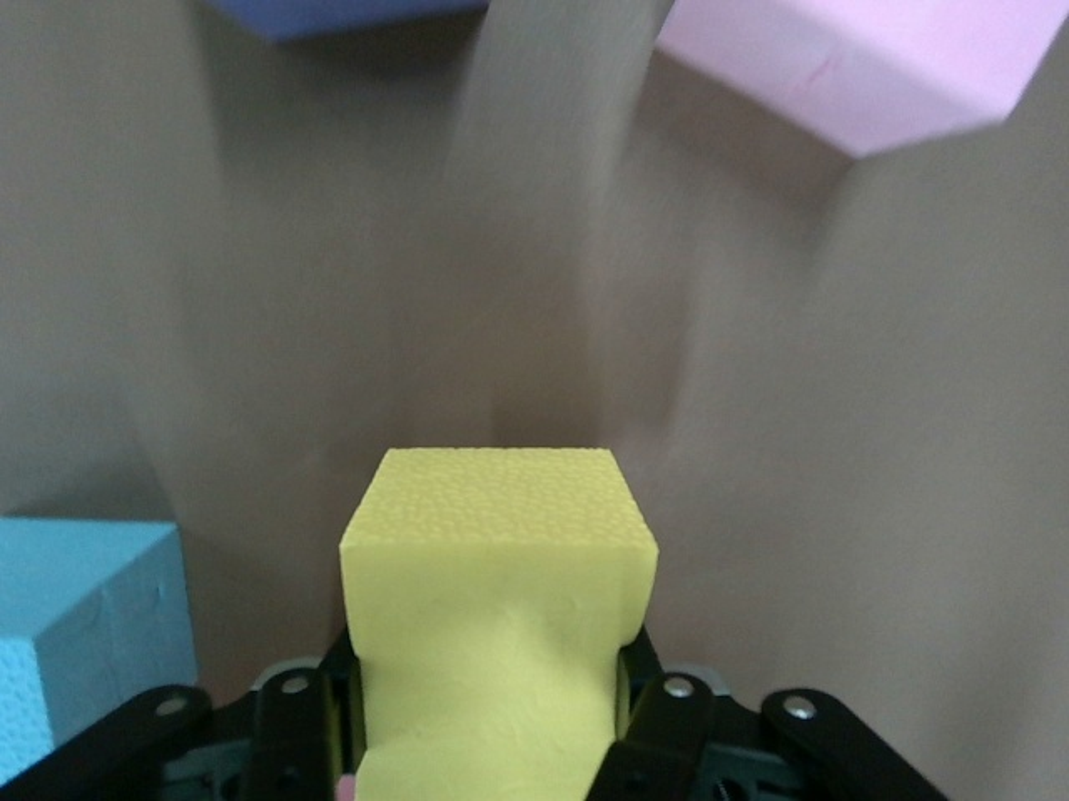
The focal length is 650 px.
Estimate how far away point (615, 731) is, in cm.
13.7
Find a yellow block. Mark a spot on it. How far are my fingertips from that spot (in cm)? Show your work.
Where the fingertips would meet: at (499, 652), depth ≈ 16.4 cm
Yellow block: at (498, 568), depth ≈ 12.4 cm
Forward = object depth - fingertip depth = 12.4 - 16.4 = -4.0 cm
Right of the fingertips ≈ 0.2 cm
Down from the fingertips ≈ -3.1 cm
Distance = √(forward² + right² + down²) = √((-4.0)² + 0.2² + (-3.1)²) = 5.1 cm
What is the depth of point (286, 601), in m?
0.212
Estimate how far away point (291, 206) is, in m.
0.179
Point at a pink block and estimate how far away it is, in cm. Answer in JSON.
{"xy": [877, 75], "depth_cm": 12.4}
